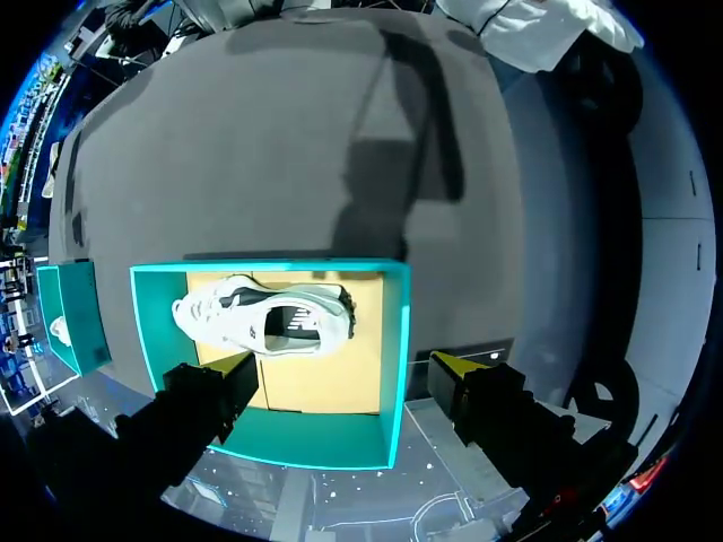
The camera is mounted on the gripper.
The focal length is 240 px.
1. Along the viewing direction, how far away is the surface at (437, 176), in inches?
~14.2 inches.
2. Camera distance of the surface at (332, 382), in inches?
~15.1 inches.
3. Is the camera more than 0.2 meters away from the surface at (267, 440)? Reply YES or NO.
YES.
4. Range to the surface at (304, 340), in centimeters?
~31.3 centimeters.
